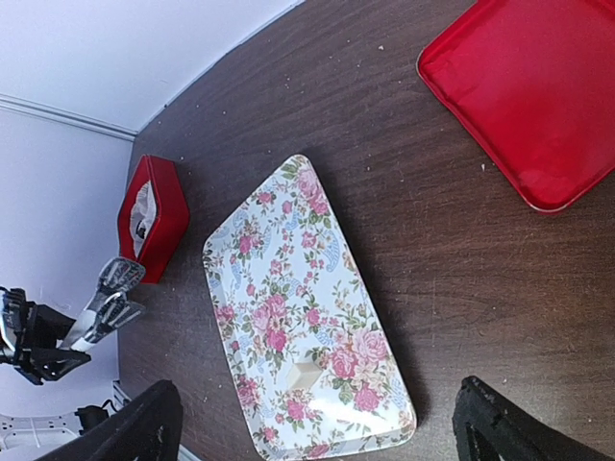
What's the distance from my viewpoint to the surface at <299, 55>? Round it. Answer: roughly 15 inches
Range to the surface at <385, 436>? Round it. Answer: roughly 9 inches
Give me the depth of the surface at <143, 367>. Round it. Answer: roughly 23 inches
